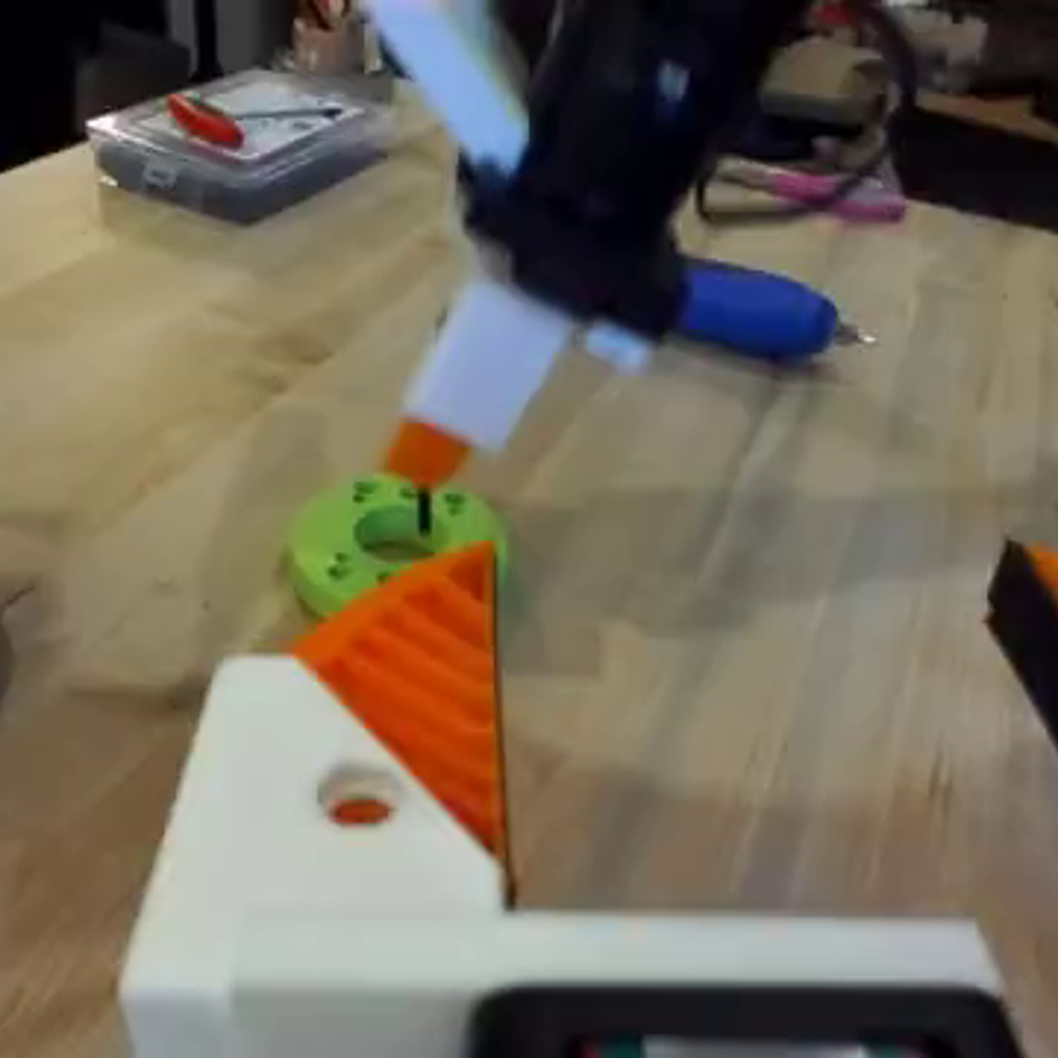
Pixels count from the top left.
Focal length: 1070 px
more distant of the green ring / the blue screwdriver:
the blue screwdriver
